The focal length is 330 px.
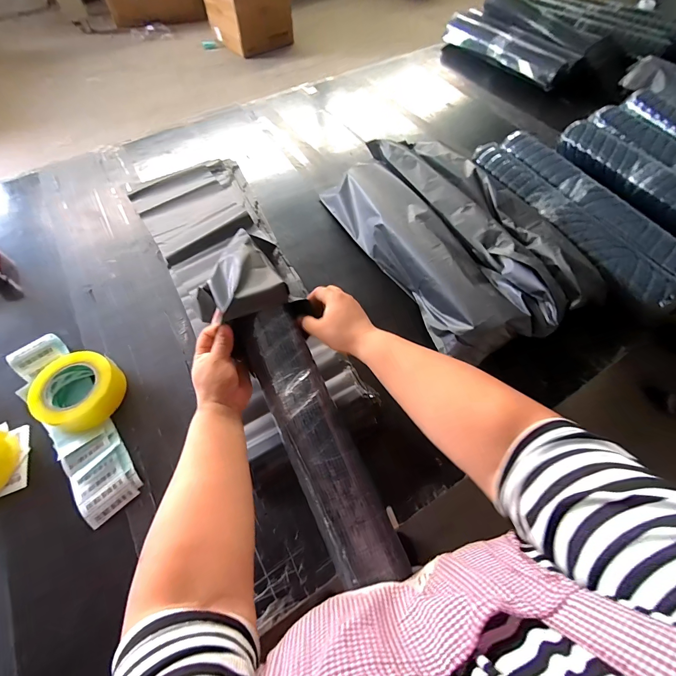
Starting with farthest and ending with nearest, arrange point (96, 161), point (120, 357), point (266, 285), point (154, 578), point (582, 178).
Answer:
point (96, 161) → point (582, 178) → point (120, 357) → point (266, 285) → point (154, 578)

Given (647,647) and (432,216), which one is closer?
(647,647)

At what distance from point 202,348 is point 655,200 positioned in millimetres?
1048

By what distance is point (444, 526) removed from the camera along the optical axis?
1049 mm

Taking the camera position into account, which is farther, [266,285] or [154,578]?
[266,285]

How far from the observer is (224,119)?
101.3cm

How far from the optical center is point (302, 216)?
2.644 feet

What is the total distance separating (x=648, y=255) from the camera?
2.134 ft

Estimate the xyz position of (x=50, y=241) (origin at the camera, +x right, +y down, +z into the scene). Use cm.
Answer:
(-67.7, -22.8, 78.5)

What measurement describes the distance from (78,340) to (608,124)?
1.420 m

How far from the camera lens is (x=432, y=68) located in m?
1.299

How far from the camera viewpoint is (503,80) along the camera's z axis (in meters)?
1.287

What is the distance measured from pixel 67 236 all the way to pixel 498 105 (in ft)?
4.446

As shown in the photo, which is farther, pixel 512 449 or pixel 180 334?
pixel 180 334

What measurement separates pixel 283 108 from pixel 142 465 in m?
1.090

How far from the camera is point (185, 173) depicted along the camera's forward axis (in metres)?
0.846

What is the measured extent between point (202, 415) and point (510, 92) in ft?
5.285

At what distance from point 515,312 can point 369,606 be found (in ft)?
1.530

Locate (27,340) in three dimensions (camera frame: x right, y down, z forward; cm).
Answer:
(-59.8, 0.4, 64.4)

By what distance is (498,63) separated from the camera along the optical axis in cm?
124.7

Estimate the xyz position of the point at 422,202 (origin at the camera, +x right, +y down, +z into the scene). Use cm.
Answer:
(17.4, -27.8, 68.8)

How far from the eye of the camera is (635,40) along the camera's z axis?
4.039 feet

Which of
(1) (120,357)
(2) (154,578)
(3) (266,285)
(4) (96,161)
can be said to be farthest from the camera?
(4) (96,161)
